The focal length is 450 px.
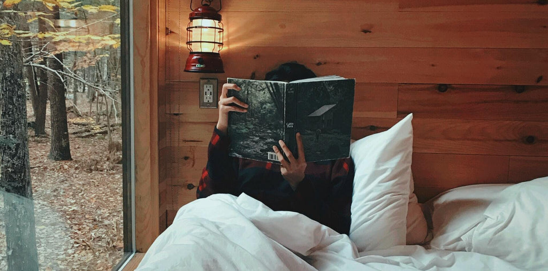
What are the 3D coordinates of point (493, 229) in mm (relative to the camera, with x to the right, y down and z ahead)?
(603, 258, 1242)

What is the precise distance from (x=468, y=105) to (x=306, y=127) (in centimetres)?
78

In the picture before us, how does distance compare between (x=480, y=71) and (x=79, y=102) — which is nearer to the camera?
(x=79, y=102)

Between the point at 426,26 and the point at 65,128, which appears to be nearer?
the point at 65,128

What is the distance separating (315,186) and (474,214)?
1.62 feet

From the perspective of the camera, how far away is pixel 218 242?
38.1 inches

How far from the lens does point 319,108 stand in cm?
124

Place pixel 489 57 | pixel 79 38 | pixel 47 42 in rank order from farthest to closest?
pixel 489 57
pixel 79 38
pixel 47 42

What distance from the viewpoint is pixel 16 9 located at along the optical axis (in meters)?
0.96

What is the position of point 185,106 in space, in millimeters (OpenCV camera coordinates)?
(-351, -117, 1791)

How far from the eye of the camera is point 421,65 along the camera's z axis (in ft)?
5.53

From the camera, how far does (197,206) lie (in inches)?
50.6

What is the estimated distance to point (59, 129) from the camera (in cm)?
119

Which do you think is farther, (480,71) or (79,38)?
(480,71)

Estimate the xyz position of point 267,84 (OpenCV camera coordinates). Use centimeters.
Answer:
(-2, -14, 123)

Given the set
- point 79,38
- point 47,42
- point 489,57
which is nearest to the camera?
point 47,42

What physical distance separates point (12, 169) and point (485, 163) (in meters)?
1.55

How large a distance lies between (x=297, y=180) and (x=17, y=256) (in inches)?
29.9

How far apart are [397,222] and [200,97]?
0.88m

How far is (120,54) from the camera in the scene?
1656 millimetres

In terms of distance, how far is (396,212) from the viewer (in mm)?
1321

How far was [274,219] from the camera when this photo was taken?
1.15 m

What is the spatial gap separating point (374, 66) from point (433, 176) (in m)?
0.48
